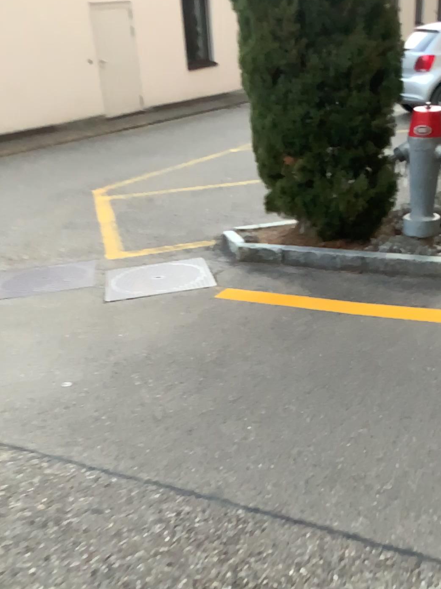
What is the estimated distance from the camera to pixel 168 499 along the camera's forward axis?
89.1 inches

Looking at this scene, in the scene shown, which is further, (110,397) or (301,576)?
(110,397)

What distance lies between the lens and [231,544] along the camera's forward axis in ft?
6.66

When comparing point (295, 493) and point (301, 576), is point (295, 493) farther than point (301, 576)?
Yes

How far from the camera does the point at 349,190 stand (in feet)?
14.1

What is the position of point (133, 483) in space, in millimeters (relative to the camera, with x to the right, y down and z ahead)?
(-308, 668, 2374)

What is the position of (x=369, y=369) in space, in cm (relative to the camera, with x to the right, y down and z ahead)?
(66, 33, 295)

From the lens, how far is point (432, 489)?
2.14 meters

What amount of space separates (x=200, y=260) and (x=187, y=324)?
1.12m

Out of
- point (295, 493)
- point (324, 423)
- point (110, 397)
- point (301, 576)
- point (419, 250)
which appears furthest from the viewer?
point (419, 250)

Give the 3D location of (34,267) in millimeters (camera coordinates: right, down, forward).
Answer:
(-1360, -200, 5008)

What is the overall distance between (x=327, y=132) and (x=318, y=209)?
480 mm

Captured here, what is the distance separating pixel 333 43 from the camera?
3.94m

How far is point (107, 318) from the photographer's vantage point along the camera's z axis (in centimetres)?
389

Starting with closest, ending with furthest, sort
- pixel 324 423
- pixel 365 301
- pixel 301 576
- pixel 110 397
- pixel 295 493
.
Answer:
pixel 301 576 < pixel 295 493 < pixel 324 423 < pixel 110 397 < pixel 365 301

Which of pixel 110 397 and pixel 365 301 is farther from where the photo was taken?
pixel 365 301

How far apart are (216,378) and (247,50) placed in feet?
6.95

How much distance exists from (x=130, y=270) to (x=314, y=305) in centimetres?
151

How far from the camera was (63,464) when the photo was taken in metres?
2.54

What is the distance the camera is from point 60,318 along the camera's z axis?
397 centimetres

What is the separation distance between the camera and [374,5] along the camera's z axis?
3.99m

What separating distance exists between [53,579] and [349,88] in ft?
10.5

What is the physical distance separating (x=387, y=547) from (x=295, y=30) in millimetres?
3031
